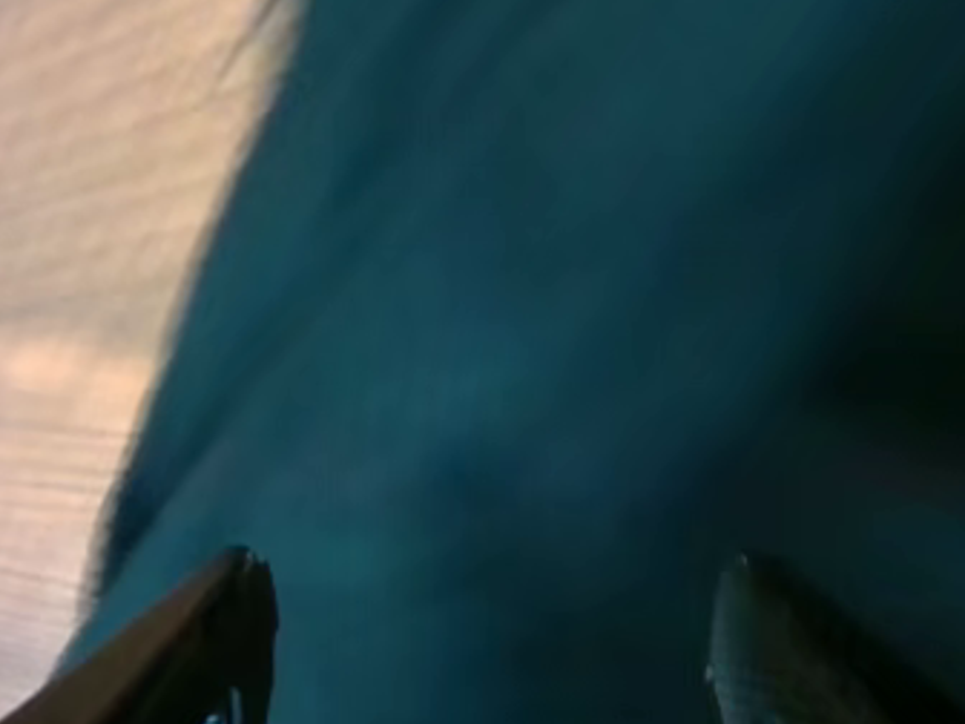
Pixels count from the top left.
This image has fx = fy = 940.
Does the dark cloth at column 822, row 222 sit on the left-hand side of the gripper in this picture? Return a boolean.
false

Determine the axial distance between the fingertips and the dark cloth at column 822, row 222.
4.2 centimetres

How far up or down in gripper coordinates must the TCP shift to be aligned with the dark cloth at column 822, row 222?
2.5 centimetres up

